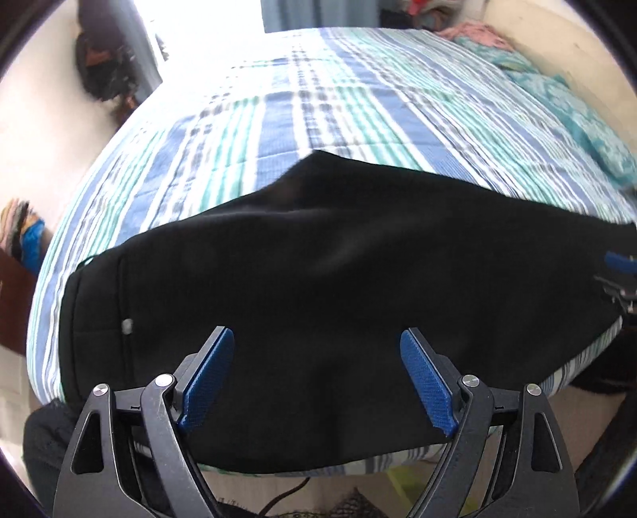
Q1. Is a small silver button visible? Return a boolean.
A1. true

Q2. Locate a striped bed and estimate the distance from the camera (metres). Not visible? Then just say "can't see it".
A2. column 318, row 99, 0.379 m

